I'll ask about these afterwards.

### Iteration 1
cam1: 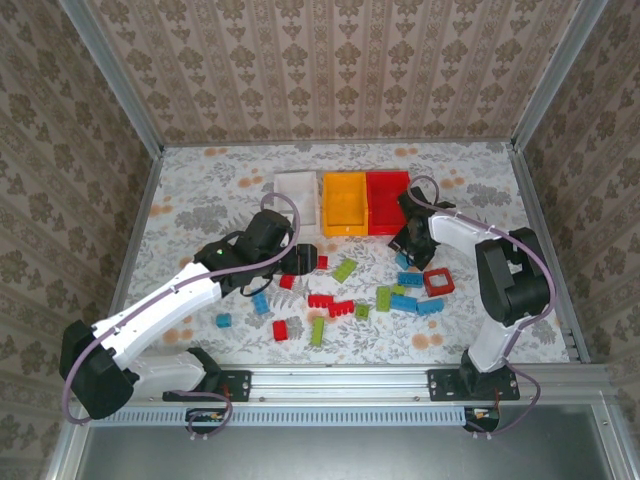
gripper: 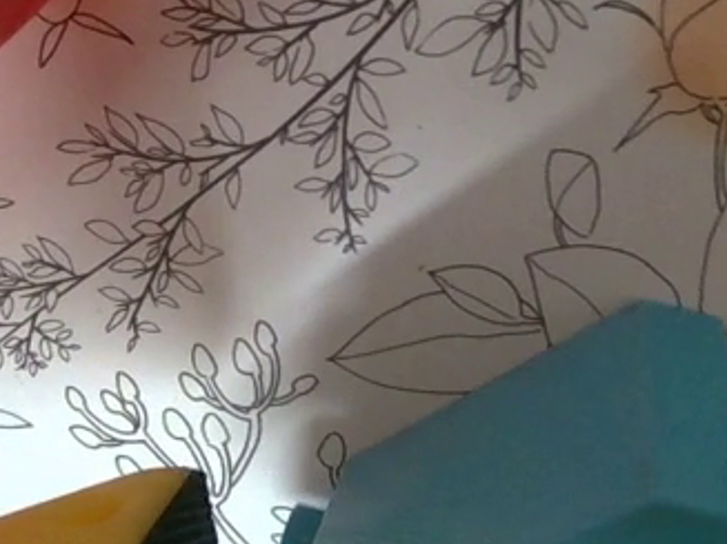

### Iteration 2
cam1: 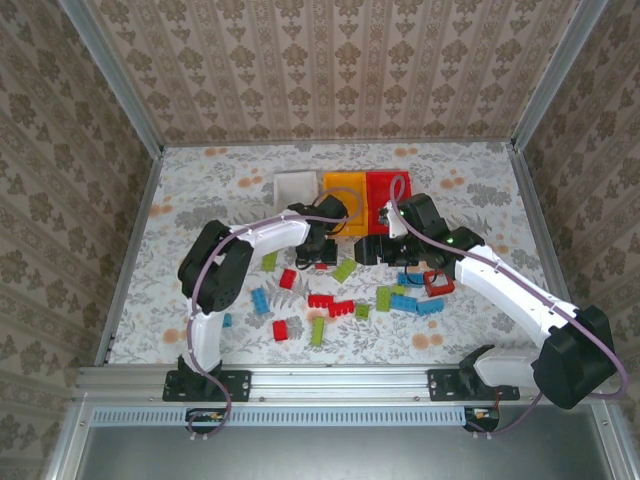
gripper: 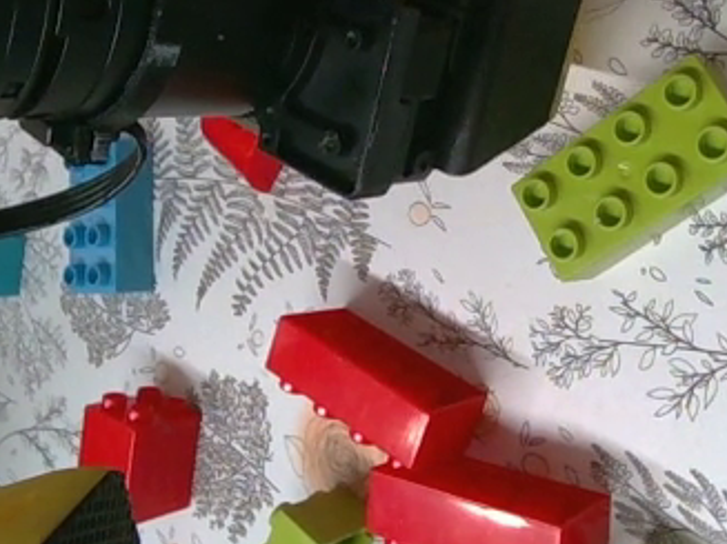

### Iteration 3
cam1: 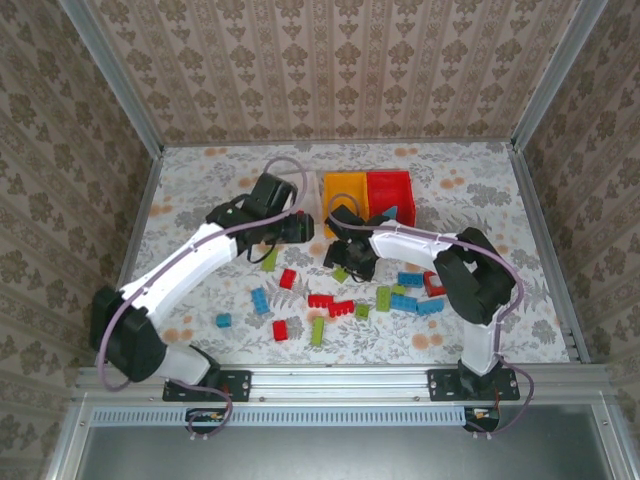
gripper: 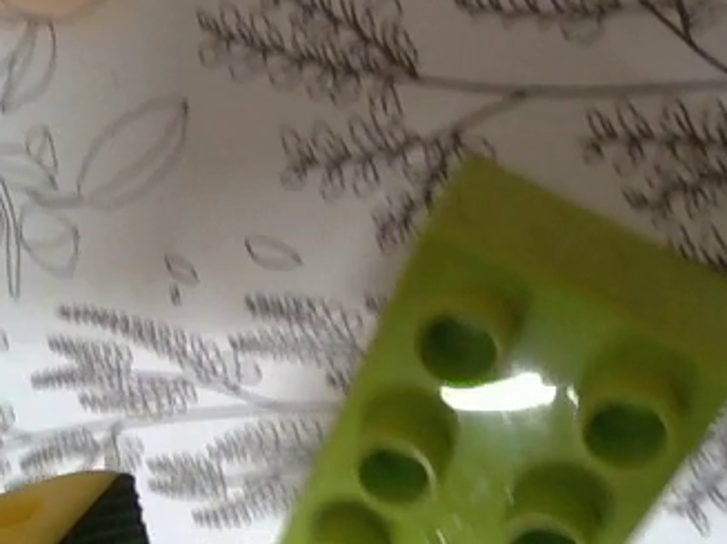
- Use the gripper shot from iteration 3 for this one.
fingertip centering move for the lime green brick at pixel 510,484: Right by 1 cm, up by 1 cm
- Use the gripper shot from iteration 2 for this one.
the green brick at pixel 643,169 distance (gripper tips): 15 cm
